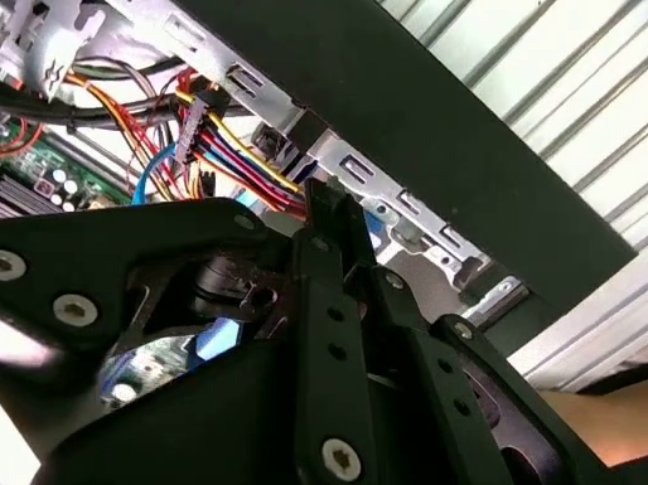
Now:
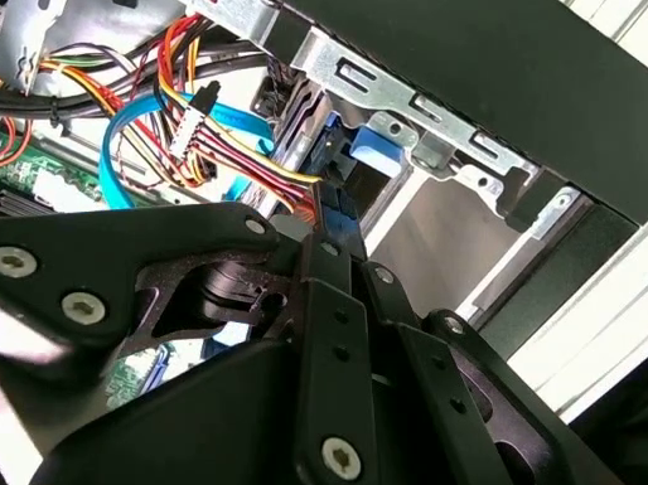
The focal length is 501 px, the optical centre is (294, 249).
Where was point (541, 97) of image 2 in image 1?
[500, 209]
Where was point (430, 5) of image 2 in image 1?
[425, 130]
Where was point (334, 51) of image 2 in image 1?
[344, 148]
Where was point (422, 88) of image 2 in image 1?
[409, 188]
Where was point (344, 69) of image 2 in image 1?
[349, 164]
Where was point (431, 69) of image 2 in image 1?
[418, 176]
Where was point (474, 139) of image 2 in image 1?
[444, 231]
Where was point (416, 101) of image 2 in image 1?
[402, 196]
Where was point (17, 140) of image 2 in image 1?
[26, 133]
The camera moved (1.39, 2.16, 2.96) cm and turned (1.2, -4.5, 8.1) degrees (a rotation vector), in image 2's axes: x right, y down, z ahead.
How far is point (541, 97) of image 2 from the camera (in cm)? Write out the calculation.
Same point in image 1: (500, 209)
Lens distortion: small
With the camera's turn undone = (500, 209) rotated by (-1.2, 4.5, -8.1) degrees = (540, 186)
Shift in y = 186 - 97 = 89 px
Pixels from centre = 186 - 249 = -63 px
Depth = (focal length · move down - pixels from centre · move ahead) / shift = (501 · 2.16 - (-63) · 2.96) / 89 = (1082.16 - (-186.48)) / 89 = 1268.64 / 89 = 14.3 cm
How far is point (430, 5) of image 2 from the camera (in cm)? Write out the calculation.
Same point in image 1: (425, 130)
Lens distortion: small
With the camera's turn undone = (425, 130) rotated by (-1.2, 4.5, -8.1) degrees = (449, 118)
Shift in y = 118 - 5 = 113 px
Pixels from centre = 118 - 249 = -131 px
Depth = (focal length · move down - pixels from centre · move ahead) / shift = (501 · 2.16 - (-131) · 2.96) / 113 = (1082.16 - (-387.76)) / 113 = 1469.92 / 113 = 13.0 cm
